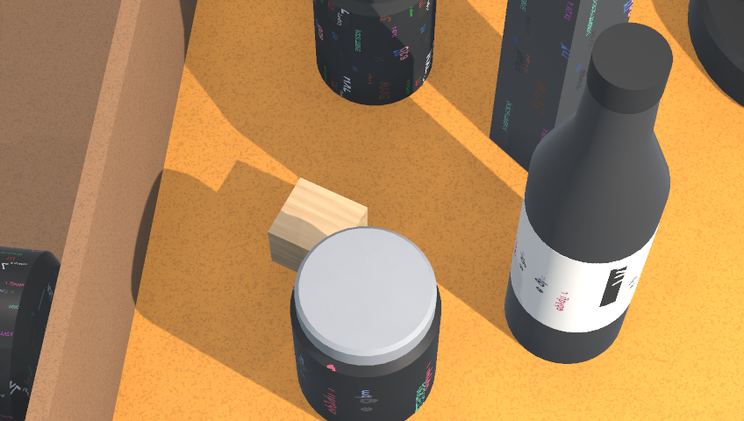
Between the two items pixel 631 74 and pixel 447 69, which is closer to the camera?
pixel 631 74

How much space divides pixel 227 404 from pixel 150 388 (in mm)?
39

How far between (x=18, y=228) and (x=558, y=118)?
11.10 inches

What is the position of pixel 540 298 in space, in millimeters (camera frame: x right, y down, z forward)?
(77, 41, 709)

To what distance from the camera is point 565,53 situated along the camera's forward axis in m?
0.700

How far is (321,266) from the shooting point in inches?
26.73

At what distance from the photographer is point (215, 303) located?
0.777 metres

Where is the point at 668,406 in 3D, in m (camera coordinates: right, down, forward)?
(0.145, 0.096, 0.751)

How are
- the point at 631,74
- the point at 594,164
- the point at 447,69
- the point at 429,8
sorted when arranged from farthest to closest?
the point at 447,69
the point at 429,8
the point at 594,164
the point at 631,74

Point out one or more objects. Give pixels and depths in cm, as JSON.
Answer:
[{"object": "jar", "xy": [366, 325], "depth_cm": 66.6}]

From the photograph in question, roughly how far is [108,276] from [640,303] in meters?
0.267

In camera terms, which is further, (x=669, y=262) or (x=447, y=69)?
(x=447, y=69)

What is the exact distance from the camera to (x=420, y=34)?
0.782 m

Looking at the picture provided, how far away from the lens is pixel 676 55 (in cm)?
84.6

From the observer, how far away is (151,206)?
0.791 metres

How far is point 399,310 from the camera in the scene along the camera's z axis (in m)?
0.669

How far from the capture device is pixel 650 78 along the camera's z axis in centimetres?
56.6

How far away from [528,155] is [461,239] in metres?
0.056
